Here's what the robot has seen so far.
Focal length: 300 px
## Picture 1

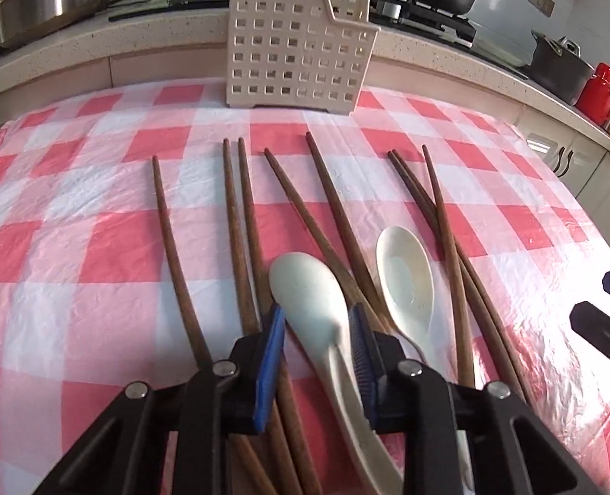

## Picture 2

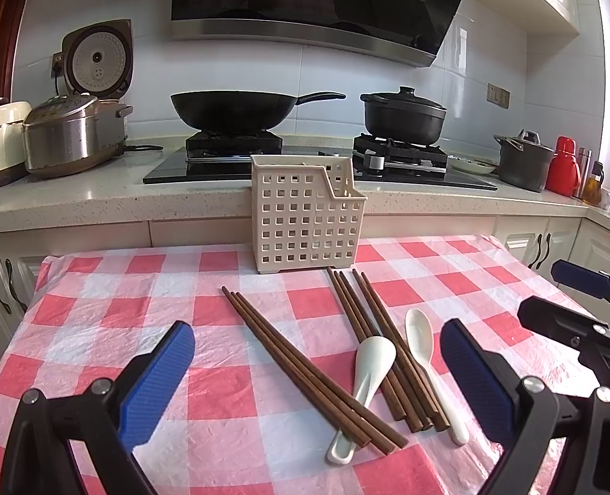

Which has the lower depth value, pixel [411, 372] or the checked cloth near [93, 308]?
pixel [411, 372]

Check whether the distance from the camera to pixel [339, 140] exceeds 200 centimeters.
no

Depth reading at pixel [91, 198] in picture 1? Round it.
about 18 centimeters

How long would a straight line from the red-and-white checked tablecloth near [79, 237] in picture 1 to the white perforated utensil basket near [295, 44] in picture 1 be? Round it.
about 25 centimeters

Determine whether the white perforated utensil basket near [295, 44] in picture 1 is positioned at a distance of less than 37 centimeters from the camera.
yes

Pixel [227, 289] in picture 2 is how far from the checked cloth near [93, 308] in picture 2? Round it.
about 18 centimeters

